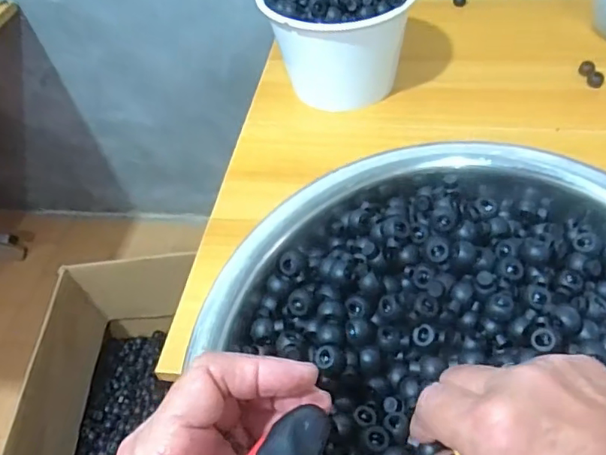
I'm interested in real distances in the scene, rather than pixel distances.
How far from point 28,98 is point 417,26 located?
739mm

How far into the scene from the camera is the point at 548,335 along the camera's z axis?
0.299 meters

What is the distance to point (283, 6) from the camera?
53.0 cm

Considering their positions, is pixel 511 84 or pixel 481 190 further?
pixel 511 84

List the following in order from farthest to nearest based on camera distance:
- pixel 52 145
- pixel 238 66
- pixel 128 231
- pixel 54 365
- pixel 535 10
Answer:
pixel 128 231, pixel 52 145, pixel 238 66, pixel 54 365, pixel 535 10

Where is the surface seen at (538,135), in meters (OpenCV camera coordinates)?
(0.247, -0.096, 0.548)

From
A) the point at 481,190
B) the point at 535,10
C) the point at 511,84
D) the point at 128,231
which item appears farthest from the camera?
the point at 128,231

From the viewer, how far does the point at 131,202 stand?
1.219 meters

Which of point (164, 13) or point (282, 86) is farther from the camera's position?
point (164, 13)

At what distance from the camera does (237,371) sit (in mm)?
235

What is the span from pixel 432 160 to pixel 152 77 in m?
0.701

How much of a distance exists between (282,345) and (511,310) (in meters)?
0.140

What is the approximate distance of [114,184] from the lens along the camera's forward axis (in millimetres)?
1201

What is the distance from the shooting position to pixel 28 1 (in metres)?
0.875

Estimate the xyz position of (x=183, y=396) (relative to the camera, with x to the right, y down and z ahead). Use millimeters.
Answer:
(-49, 71, 227)

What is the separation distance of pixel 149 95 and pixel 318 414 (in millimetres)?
867

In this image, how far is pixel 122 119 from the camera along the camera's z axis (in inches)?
41.18

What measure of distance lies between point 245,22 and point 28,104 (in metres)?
0.486

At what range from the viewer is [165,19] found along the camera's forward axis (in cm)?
84.3

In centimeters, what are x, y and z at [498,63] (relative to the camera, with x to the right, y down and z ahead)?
(23.8, -19.9, 64.0)

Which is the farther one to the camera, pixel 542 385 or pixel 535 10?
pixel 535 10

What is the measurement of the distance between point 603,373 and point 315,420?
13.6 cm

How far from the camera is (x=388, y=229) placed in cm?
34.7
